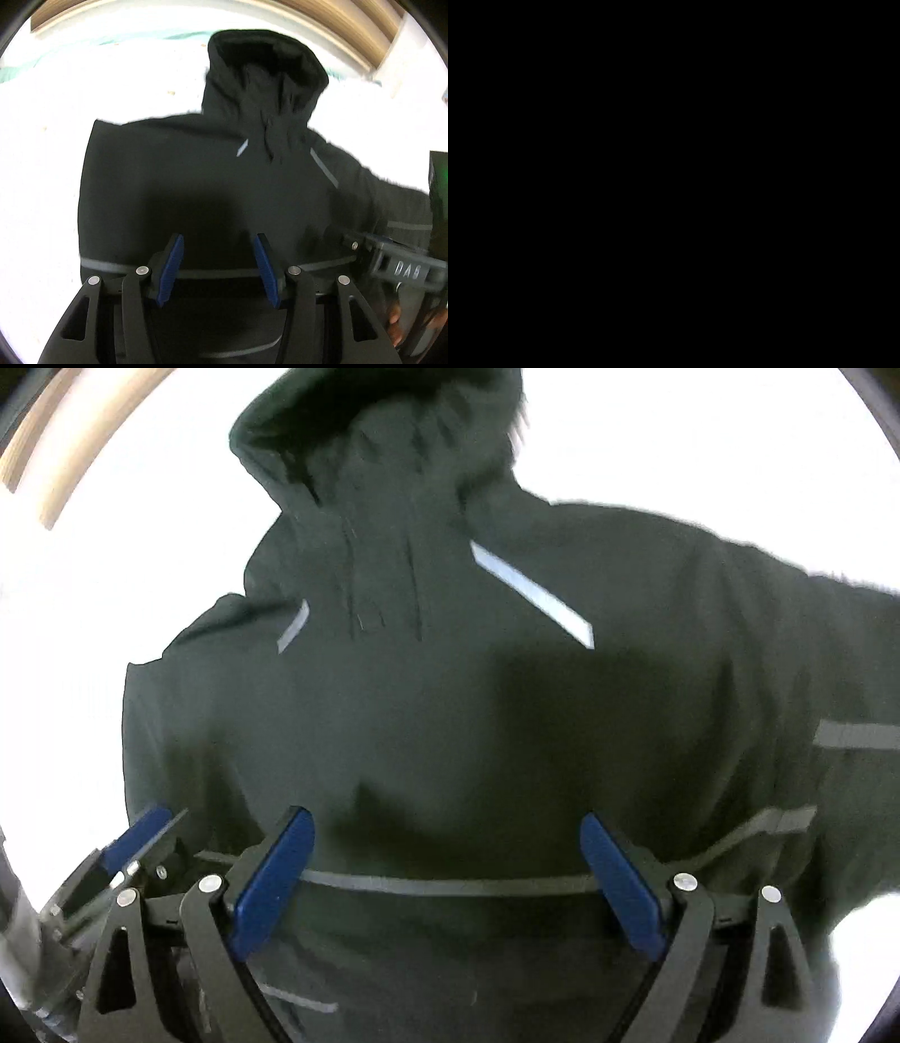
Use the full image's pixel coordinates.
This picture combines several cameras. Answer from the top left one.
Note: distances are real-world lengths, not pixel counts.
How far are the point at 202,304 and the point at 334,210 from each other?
223 millimetres

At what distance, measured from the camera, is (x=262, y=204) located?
192 mm

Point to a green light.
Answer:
[439, 191]

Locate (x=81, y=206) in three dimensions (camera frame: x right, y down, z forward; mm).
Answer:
(-133, 16, 124)

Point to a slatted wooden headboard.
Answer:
[350,25]

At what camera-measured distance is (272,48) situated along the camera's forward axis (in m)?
0.25

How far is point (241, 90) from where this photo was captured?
252 mm

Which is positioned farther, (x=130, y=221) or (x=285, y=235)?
(x=285, y=235)

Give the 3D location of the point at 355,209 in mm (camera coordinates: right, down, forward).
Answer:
(232, 33, 230)

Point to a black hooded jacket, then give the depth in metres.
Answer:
(213, 179), 0.188 metres

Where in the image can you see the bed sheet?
(49,157)

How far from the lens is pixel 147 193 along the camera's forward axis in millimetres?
156

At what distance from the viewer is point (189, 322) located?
0.367 ft

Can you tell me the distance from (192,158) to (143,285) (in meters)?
0.15

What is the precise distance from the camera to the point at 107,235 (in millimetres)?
124

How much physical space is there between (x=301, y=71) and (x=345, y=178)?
0.26 meters

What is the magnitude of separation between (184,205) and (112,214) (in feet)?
0.23

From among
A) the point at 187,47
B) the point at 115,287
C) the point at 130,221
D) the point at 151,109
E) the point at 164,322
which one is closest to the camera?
the point at 115,287

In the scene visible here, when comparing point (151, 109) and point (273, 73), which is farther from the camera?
point (273, 73)

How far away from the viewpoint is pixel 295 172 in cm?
22.9

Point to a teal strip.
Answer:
(174, 34)

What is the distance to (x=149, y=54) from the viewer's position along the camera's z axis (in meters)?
0.29
